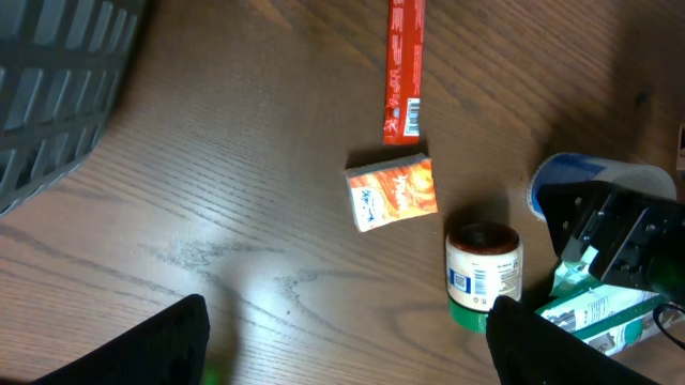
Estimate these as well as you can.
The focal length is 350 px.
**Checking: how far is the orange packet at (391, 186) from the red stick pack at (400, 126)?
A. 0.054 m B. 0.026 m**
A

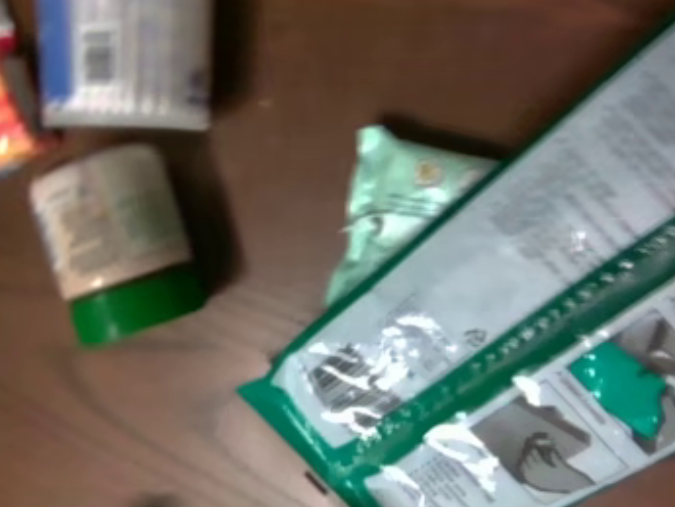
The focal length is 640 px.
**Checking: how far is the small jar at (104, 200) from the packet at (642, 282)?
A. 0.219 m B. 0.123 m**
A

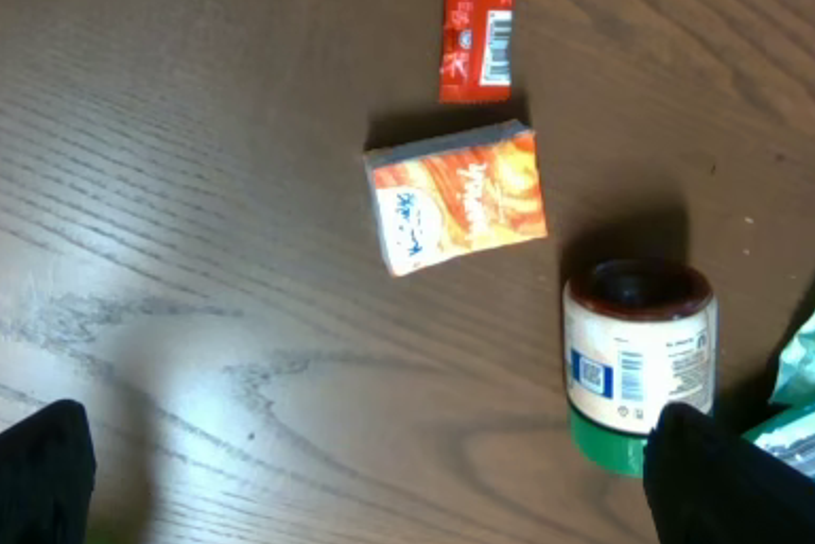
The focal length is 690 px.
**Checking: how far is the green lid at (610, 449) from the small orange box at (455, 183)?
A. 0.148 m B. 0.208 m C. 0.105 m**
A

